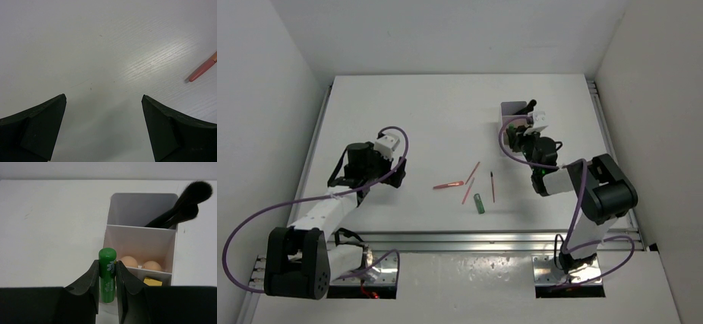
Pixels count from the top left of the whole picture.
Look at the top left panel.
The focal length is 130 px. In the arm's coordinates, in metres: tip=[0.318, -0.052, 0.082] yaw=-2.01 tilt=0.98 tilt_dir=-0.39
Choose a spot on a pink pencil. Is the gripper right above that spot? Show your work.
Pink pencil: at (202, 71)
Where the gripper would land: (108, 97)
Error right in the image ≈ 0.153 m
Error up in the image ≈ 0.040 m
Image right, in the arm's axes = (cos(yaw), sin(yaw)) = (cos(-2.01), sin(-2.01)) = (-0.425, -0.905)
Image up, in the arm's axes = (-sin(yaw), cos(yaw)) = (0.905, -0.425)
Move = error right · image right + error up · image up = 0.153 · (-0.425, -0.905) + 0.040 · (0.905, -0.425) = (-0.029, -0.155) m
Goal = tip + move = (0.318, -0.052) + (-0.029, -0.155) = (0.289, -0.207) m
Distance to move = √((-0.029)² + (-0.155)²) = 0.158 m
Lined up (within 0.02 m)? 0.158 ≥ 0.02, so no
